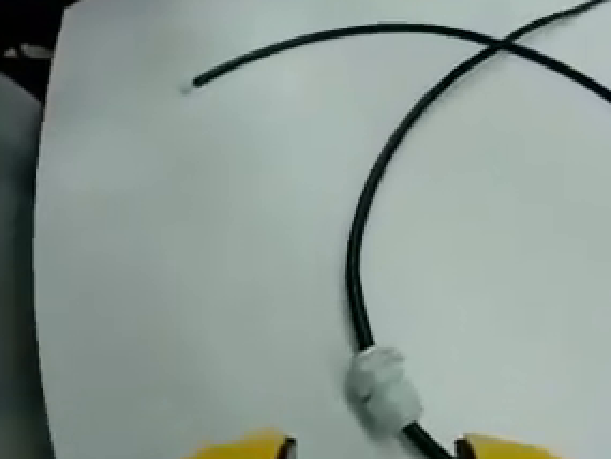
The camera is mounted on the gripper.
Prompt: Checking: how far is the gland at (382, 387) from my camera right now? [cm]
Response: 15.4

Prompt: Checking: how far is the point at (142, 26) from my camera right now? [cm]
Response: 38.8

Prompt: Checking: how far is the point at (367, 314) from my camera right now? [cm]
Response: 19.0

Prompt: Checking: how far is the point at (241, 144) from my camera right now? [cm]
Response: 26.4

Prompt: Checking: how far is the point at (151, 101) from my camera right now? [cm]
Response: 30.7

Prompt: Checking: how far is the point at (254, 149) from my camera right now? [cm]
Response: 25.9

